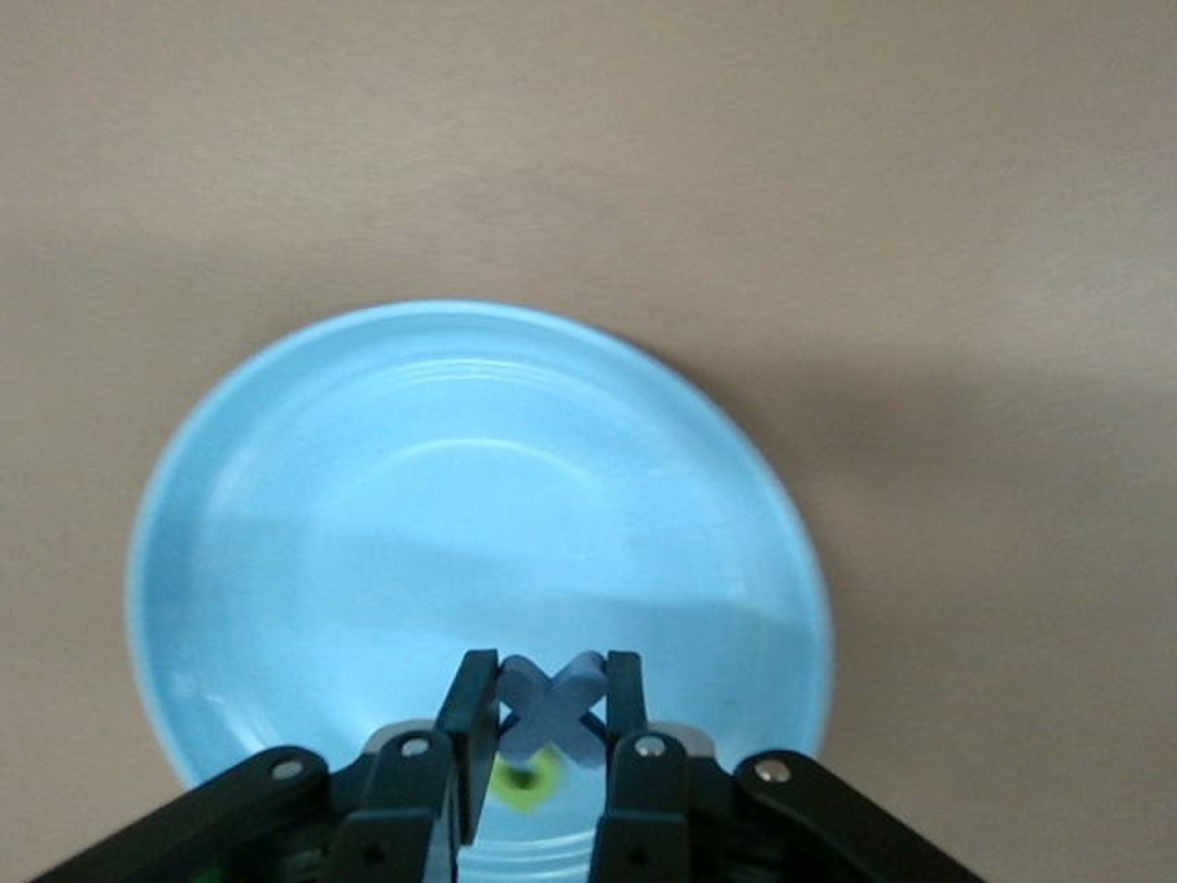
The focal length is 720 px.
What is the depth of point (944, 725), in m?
0.215
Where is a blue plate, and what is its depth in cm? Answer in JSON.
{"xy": [427, 482], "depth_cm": 21.3}
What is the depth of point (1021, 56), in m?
0.178
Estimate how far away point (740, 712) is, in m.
0.211
